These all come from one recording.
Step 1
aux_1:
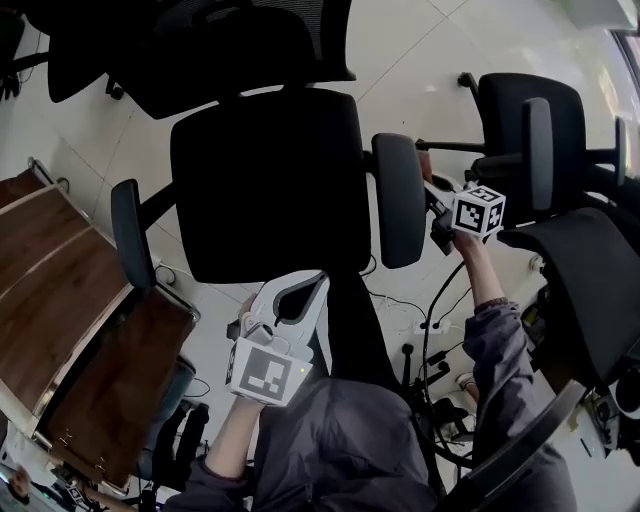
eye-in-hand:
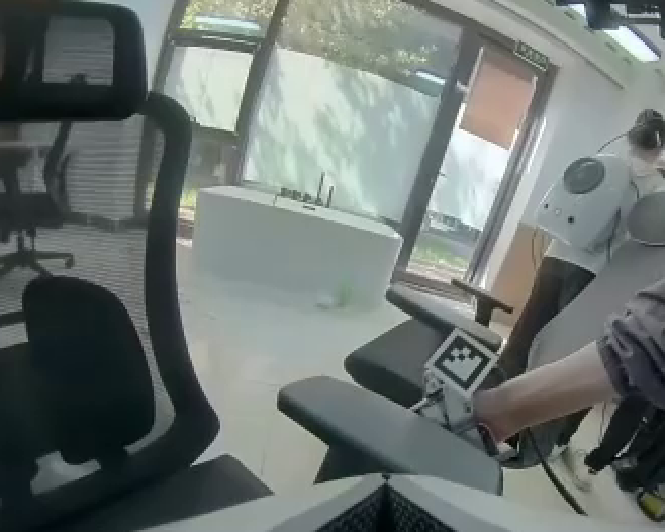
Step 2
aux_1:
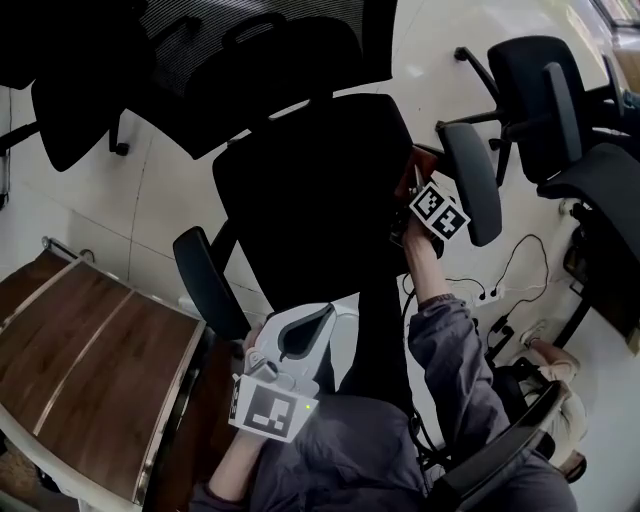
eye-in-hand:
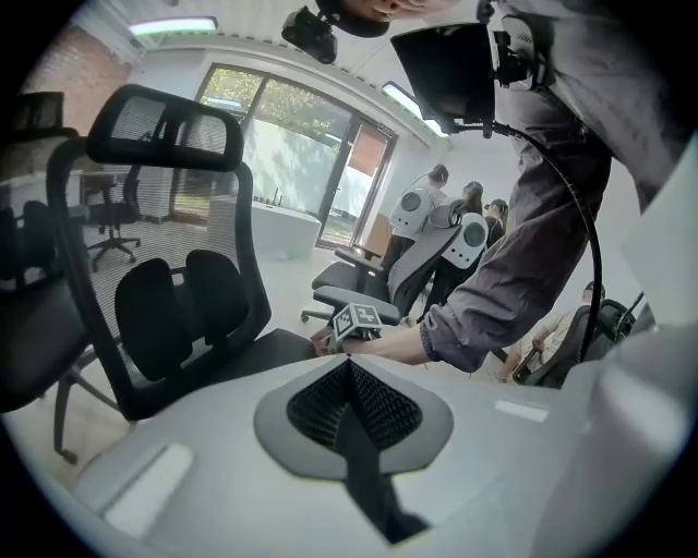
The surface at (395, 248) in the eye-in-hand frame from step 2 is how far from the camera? 1.59 meters.
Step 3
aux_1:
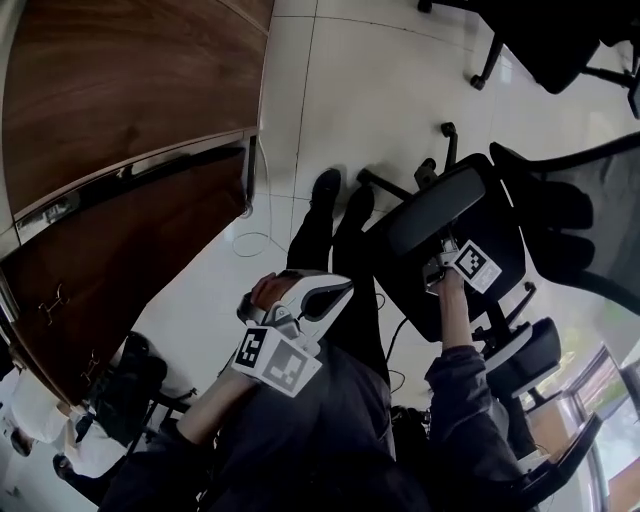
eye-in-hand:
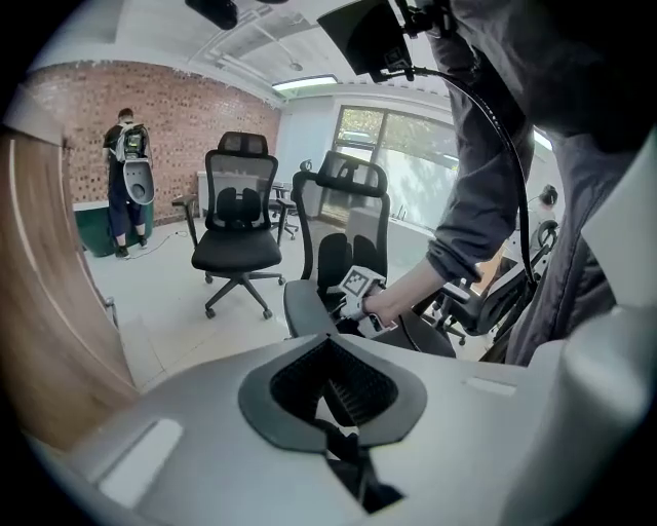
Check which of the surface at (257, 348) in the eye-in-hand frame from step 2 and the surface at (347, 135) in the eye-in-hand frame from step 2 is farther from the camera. The surface at (347, 135) in the eye-in-hand frame from step 2.
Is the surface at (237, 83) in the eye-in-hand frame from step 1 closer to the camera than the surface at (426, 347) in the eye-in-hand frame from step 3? Nope.
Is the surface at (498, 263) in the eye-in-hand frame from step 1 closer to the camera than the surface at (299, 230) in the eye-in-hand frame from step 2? Nope.
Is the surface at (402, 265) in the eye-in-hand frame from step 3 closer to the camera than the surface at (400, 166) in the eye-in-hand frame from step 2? Yep.
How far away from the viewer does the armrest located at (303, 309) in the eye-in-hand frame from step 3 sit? 0.30 meters.
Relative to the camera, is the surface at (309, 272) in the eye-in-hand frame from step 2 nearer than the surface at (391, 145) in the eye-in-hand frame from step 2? Yep.
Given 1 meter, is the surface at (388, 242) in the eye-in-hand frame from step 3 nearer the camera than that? Nope.
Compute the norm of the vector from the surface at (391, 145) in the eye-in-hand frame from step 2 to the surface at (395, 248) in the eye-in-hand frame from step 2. 2.56 meters.
